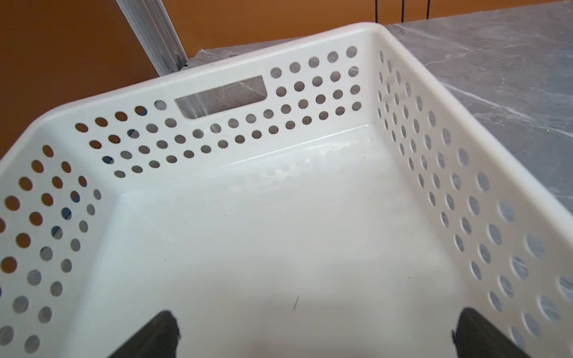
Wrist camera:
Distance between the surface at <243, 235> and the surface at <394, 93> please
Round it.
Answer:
They're about 14 centimetres apart.
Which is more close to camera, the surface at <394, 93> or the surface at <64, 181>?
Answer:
The surface at <394, 93>, I think.
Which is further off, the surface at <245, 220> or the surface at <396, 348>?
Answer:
The surface at <245, 220> lies farther out.
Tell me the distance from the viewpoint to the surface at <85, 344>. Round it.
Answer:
19 centimetres, roughly.
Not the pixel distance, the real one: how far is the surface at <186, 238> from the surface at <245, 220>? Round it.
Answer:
Straight line: 4 centimetres.
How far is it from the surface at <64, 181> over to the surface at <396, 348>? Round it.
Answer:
Approximately 23 centimetres.
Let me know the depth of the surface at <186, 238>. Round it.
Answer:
The depth is 22 centimetres.
